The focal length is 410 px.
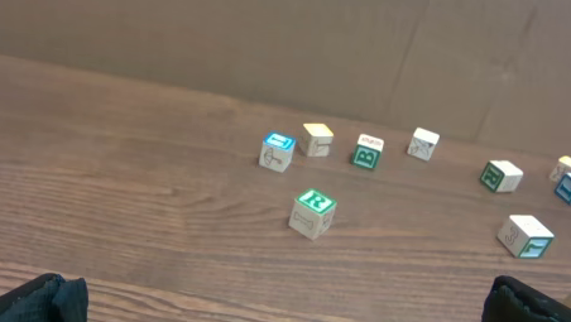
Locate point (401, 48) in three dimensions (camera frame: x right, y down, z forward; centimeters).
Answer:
(16.0, -15.6, 57.3)

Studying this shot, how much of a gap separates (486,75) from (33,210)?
1.901 ft

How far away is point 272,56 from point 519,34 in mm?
336

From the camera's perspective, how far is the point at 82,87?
54.4cm

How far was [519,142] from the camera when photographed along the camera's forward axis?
639 mm

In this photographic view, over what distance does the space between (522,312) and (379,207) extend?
36.1 centimetres

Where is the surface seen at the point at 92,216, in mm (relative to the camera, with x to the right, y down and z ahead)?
(-164, 47, 343)

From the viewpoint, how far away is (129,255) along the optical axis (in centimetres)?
31.5

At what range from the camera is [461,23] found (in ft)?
1.809

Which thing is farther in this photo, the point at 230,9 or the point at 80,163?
the point at 230,9

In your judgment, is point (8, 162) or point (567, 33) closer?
point (8, 162)

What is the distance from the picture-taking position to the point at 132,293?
0.941 feet

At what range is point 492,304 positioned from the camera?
9.5 centimetres

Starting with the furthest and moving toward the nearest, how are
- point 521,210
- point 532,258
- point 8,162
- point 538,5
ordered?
1. point 538,5
2. point 521,210
3. point 532,258
4. point 8,162

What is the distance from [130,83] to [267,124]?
0.211 meters

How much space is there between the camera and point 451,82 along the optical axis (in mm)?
595

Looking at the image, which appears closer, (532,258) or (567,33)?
(532,258)

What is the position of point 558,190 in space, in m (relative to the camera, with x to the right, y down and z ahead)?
(0.350, 0.037, 0.537)

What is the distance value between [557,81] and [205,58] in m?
0.504

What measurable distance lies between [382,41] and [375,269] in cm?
33.9

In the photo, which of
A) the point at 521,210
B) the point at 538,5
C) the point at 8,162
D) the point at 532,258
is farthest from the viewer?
the point at 538,5

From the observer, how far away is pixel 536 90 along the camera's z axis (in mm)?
595

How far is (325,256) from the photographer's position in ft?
1.184
